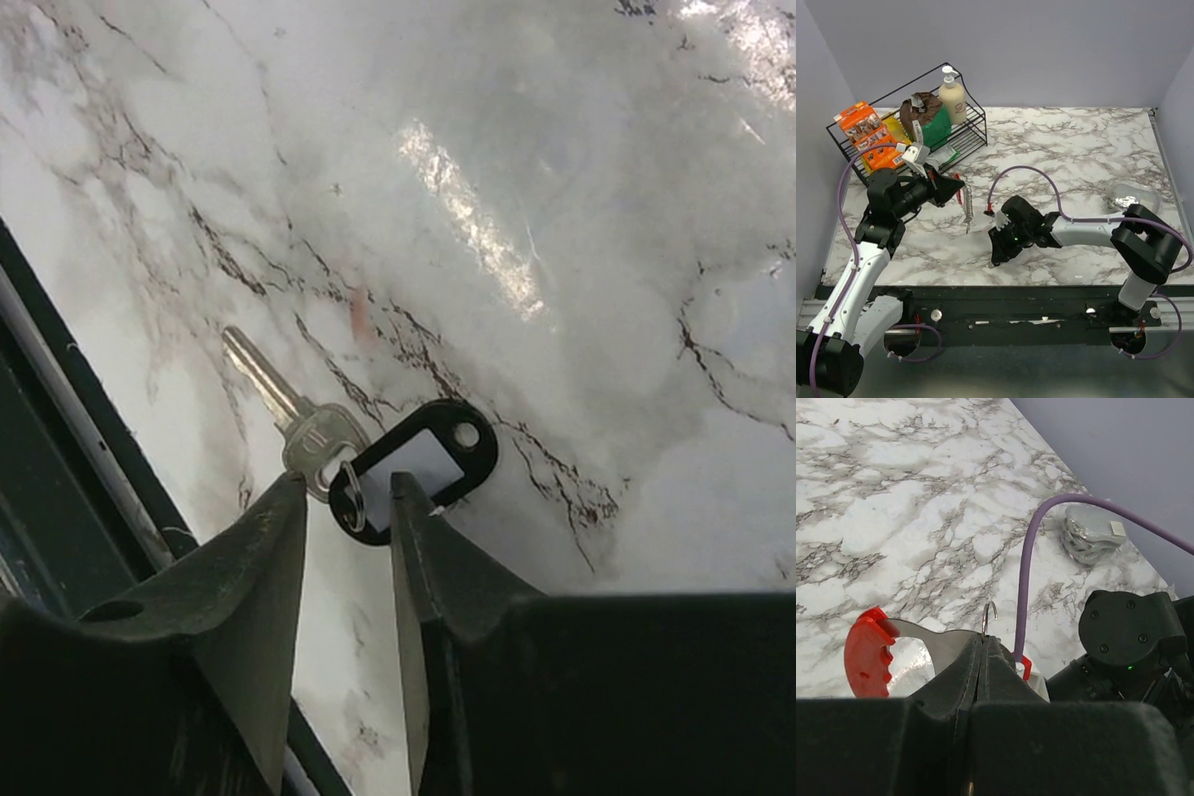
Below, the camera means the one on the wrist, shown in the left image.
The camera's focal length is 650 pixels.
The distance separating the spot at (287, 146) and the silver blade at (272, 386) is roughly 6 cm.
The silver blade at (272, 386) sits 17 cm from the camera.
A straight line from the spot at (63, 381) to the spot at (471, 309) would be 15 cm long.
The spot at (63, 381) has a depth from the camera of 22 cm.
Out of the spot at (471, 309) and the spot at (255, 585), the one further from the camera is the spot at (471, 309).
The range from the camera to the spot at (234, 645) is 8 cm.
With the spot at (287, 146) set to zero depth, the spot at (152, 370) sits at 4 cm.
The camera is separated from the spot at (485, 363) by 14 cm.
